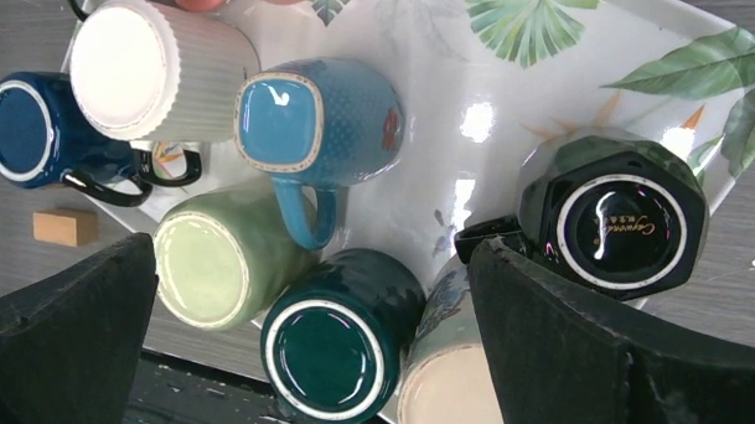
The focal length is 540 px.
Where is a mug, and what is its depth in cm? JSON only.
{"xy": [341, 321], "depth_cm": 28.9}
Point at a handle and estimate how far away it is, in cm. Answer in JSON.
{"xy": [202, 3], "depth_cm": 36.7}
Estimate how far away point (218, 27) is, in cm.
35.8
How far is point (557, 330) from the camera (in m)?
0.095
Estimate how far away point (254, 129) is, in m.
0.274
